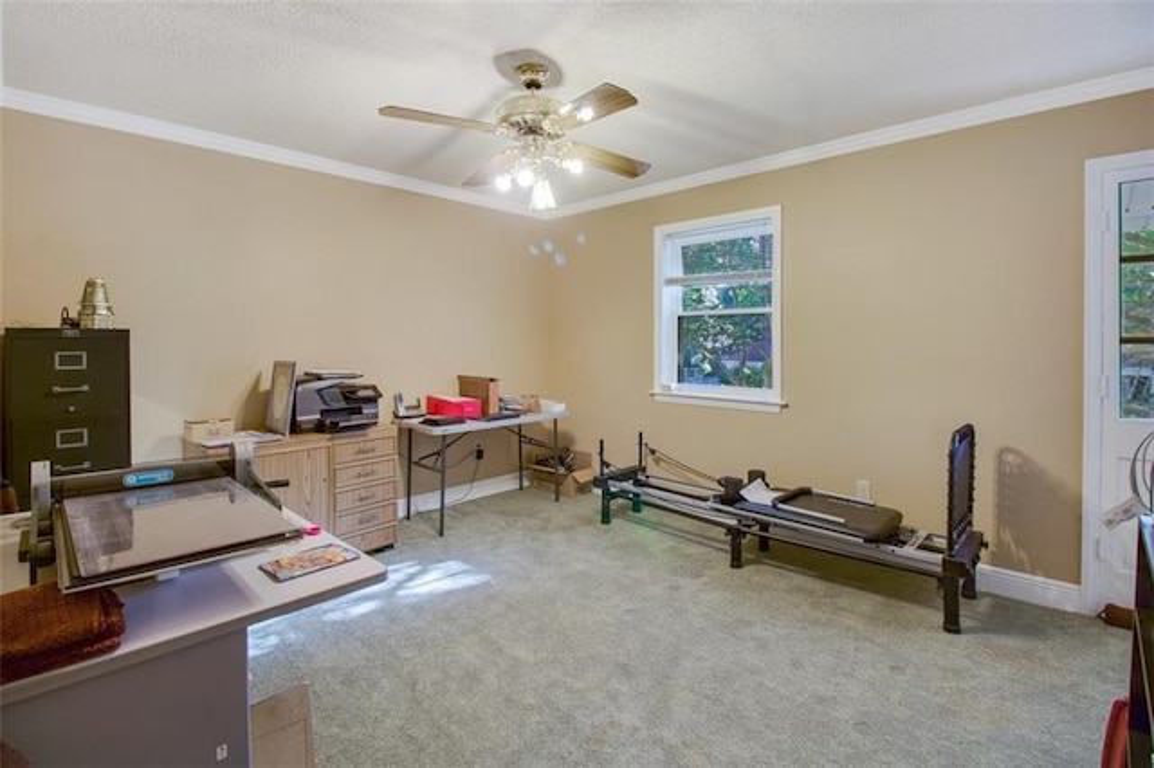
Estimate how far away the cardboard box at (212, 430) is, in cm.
317.6
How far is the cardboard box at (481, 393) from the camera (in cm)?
427.3
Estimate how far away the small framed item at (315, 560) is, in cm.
127.7
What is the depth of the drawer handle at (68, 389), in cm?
258.3
